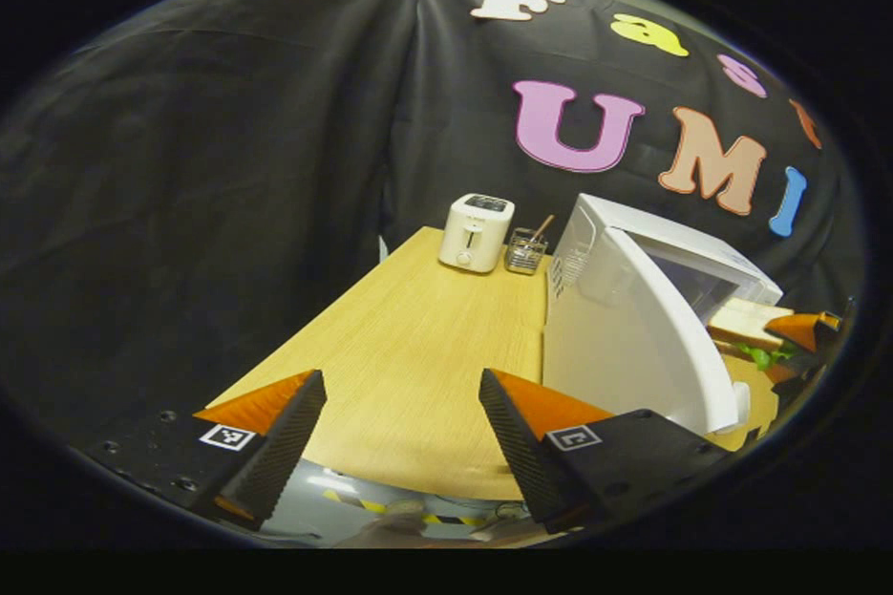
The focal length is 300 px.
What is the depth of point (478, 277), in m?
0.651
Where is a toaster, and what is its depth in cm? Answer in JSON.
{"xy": [476, 232], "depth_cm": 59.7}
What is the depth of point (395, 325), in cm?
46.9
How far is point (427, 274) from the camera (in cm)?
63.8
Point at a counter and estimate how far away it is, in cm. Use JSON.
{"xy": [406, 343], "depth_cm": 43.3}
